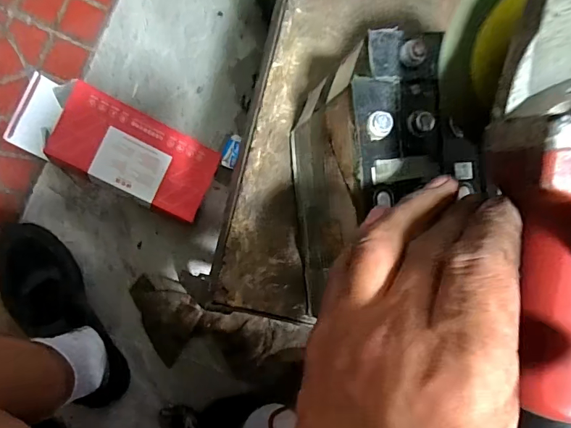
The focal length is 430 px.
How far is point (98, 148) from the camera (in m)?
0.58
